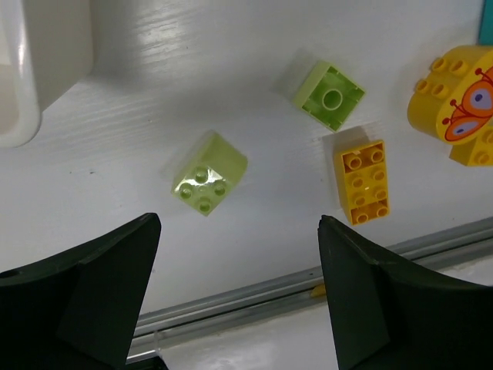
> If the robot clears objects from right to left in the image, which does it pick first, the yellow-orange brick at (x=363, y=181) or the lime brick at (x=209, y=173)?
the yellow-orange brick
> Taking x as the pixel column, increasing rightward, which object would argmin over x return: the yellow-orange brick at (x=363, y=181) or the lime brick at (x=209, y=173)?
the lime brick
